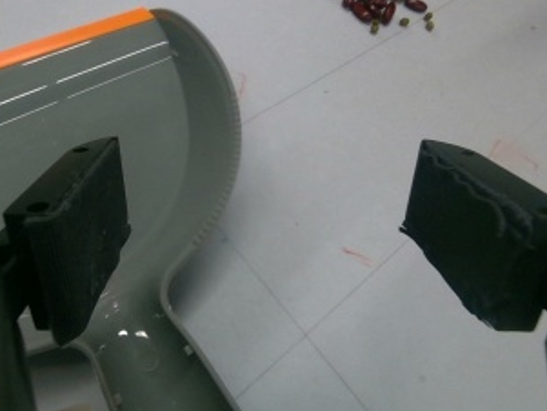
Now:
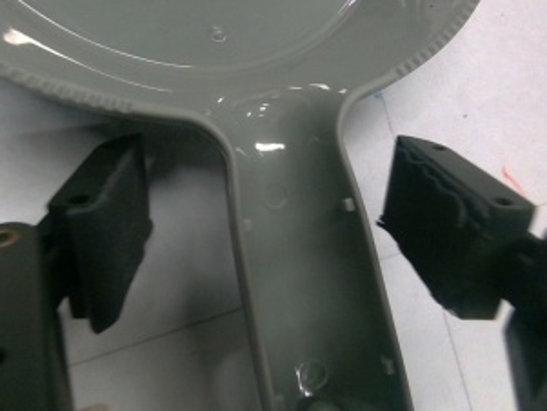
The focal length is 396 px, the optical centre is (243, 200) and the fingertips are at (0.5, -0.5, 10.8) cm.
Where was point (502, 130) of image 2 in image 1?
[330, 222]
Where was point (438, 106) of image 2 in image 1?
[273, 226]
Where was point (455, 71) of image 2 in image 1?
[274, 198]
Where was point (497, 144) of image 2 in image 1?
[330, 233]
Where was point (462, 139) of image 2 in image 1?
[304, 241]
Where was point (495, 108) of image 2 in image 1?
[318, 209]
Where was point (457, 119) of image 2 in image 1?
[292, 228]
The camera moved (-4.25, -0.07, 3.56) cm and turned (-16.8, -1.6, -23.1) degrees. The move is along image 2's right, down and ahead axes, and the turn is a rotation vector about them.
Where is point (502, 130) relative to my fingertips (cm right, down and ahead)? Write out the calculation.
Same point in image 1: (330, 222)
Lens distortion: small
Without the rotation = (330, 222) rotated by (16.8, 1.6, 23.1) degrees = (350, 143)
Shift in x = 350 - 502 = -152 px
Pixels from centre = 350 - 243 = 107 px
Depth = (focal length * move right - pixels from centre * move ahead) / shift = (396 * (-4.25) - 107 * 3.56) / (-152) = (-1683 - 380.92) / (-152) = -2063.92 / (-152) = 13.6 cm
Right of the camera = (x - centre x) * depth / focal length = (502 - 243) * 13.6 / 396 = 8.9 cm
Down from the camera = (y - centre y) * depth / focal length = (130 - 200) * 13.6 / 396 = -2.4 cm
Offset = (right, down, depth) - fingertips = (8.9, -2.4, 13.6) - (0.5, -0.5, 10.8) = (8.4, -1.9, 2.8) cm
Is that point where the fingertips would close? no
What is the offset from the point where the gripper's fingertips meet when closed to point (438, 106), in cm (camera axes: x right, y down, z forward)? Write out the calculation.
Same point in image 1: (273, 226)
Lens distortion: small
Without the rotation = (273, 226) rotated by (16.8, 1.6, 23.1) degrees = (295, 124)
Shift in x = 295 - 438 = -143 px
Pixels from centre = 295 - 243 = 52 px
Depth = (focal length * move right - pixels from centre * move ahead) / shift = (396 * (-4.25) - 52 * 3.56) / (-143) = (-1683 - 185.12) / (-143) = -1868.12 / (-143) = 13.1 cm
Right of the camera = (x - centre x) * depth / focal length = (438 - 243) * 13.1 / 396 = 6.5 cm
Down from the camera = (y - centre y) * depth / focal length = (106 - 200) * 13.1 / 396 = -3.1 cm
Offset = (right, down, depth) - fingertips = (6.5, -3.1, 13.1) - (0.5, -0.5, 10.8) = (6.0, -2.6, 2.3) cm
Is that point where the fingertips would close? no
